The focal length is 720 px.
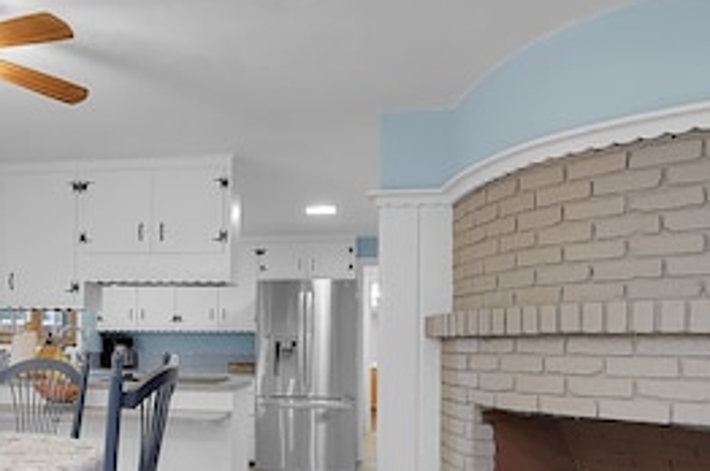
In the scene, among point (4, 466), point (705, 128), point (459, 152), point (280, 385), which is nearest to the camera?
point (4, 466)

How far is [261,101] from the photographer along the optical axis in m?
3.59

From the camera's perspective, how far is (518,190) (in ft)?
10.1

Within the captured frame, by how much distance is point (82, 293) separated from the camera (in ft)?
14.3

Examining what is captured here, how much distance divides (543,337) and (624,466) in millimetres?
785

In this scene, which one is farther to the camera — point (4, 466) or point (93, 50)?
point (93, 50)

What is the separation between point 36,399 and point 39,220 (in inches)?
71.3

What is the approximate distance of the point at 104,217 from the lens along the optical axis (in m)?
4.39

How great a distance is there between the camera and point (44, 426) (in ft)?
9.33

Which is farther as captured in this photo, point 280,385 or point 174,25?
point 280,385

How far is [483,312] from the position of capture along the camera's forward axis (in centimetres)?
296

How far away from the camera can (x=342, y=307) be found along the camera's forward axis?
6377 millimetres

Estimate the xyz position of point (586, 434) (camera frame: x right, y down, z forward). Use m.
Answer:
(0.94, 0.86, 3.18)

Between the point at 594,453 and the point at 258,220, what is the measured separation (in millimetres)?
4252

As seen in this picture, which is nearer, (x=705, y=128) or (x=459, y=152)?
(x=705, y=128)

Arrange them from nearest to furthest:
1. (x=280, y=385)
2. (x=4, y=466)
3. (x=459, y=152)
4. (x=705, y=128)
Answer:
(x=4, y=466)
(x=705, y=128)
(x=459, y=152)
(x=280, y=385)

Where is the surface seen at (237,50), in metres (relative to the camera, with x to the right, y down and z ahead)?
(-0.50, -0.72, 2.97)

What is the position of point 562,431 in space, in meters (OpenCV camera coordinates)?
(0.86, 0.87, 3.23)

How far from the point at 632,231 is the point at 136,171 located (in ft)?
9.55

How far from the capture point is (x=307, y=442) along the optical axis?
6.21m

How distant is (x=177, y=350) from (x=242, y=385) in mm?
2246

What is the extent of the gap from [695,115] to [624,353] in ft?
2.53

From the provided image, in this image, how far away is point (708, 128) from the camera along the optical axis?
8.43ft
